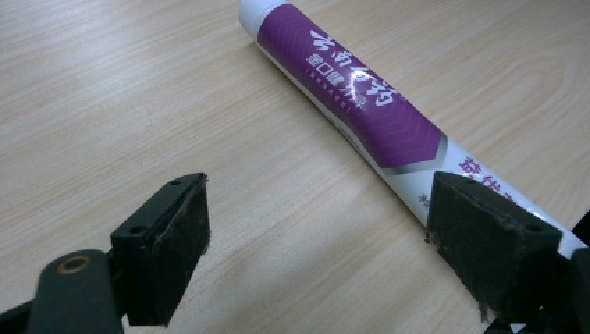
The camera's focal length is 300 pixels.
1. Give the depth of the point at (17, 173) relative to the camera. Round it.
About 0.14 metres
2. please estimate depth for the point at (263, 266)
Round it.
About 0.12 metres
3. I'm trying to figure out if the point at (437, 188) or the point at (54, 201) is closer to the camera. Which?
The point at (437, 188)
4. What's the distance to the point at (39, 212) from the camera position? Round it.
About 0.13 metres
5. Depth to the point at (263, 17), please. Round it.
About 0.16 metres
